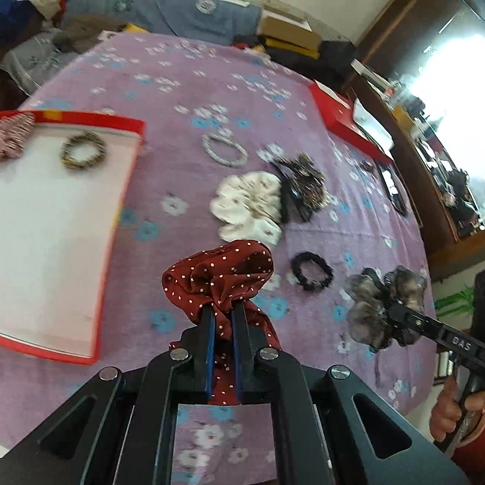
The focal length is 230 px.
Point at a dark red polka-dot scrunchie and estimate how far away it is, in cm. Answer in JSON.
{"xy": [232, 271], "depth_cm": 12.6}
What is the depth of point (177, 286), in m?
0.128
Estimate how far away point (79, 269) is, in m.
0.176
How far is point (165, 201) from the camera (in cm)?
23.7
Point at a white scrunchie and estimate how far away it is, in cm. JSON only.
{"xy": [249, 204], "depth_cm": 24.1}
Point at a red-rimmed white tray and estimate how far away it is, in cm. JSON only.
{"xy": [34, 243], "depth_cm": 16.3}
